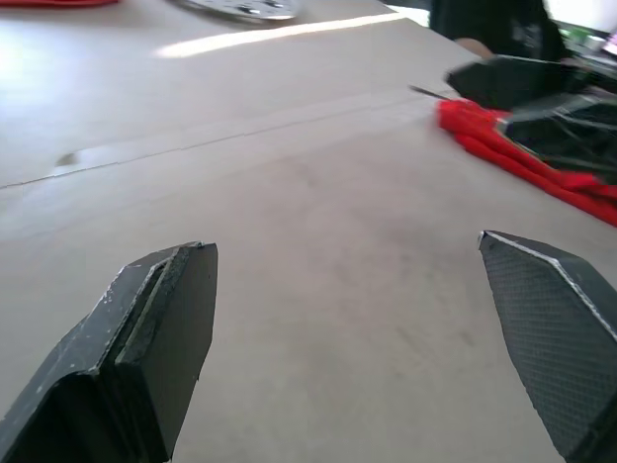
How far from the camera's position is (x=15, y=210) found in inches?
7.62

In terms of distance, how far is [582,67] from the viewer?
20.2 centimetres

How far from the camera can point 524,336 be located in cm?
8.0

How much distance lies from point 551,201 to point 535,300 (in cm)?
32.2

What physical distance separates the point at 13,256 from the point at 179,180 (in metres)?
0.096

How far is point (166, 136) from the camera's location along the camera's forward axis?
27.4 cm

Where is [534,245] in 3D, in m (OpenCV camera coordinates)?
(0.047, 0.003, 0.080)

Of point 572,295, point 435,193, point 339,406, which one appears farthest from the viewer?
point 435,193

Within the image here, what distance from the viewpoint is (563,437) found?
0.066m

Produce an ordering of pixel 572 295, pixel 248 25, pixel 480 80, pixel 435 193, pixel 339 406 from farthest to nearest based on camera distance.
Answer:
1. pixel 248 25
2. pixel 435 193
3. pixel 480 80
4. pixel 339 406
5. pixel 572 295

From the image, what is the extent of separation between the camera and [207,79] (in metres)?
0.354

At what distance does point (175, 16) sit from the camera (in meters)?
0.452

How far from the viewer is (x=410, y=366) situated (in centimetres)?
18.1

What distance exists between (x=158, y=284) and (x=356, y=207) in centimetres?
20.4

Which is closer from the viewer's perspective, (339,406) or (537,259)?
(537,259)

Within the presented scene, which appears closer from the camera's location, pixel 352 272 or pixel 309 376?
pixel 309 376

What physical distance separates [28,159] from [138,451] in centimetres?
22.3

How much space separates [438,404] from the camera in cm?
16.8

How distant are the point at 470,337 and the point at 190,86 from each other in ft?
0.960

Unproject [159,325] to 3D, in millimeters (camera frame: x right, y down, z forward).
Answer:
(-24, 15, 63)

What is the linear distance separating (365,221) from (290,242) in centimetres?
5.9

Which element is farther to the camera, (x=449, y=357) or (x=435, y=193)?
(x=435, y=193)

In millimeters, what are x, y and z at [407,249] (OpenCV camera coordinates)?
(62, 11, 242)
